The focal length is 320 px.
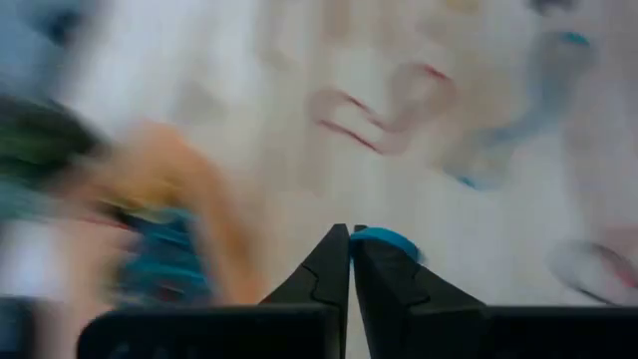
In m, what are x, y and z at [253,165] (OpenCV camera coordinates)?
(-0.063, -0.016, 0.299)

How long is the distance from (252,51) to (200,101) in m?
0.079

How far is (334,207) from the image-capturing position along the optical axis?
0.260 metres

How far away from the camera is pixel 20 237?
359 mm

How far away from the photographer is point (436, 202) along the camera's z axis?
0.237 meters

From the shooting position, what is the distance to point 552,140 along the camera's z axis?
0.745 feet

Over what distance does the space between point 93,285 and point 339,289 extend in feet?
0.884

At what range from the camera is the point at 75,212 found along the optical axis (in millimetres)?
284

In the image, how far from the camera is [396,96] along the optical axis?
0.278 m

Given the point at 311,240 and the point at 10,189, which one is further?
the point at 10,189

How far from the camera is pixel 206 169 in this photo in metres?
0.305

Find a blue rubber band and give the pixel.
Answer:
(387, 239)

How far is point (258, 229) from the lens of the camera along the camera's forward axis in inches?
10.75

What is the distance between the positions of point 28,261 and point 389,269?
0.430m

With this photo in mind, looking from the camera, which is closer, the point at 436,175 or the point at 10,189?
the point at 436,175

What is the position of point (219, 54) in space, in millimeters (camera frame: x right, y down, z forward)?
(-117, -147, 368)

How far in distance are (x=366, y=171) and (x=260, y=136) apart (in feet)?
0.362

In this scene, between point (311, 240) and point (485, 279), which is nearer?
point (485, 279)
